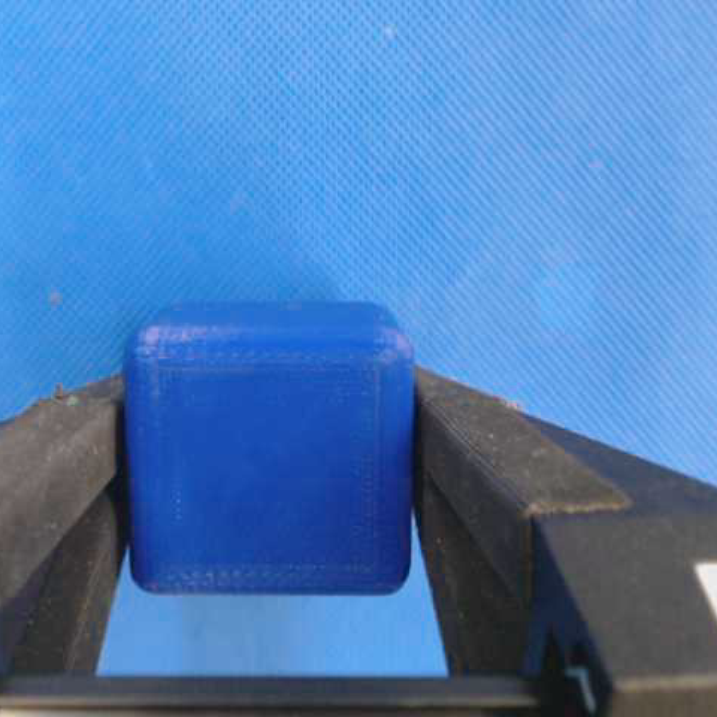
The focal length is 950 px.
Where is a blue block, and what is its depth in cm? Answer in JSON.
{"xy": [268, 444], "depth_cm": 13.1}
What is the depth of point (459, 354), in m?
0.172
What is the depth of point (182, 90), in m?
0.162
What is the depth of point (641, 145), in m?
0.162
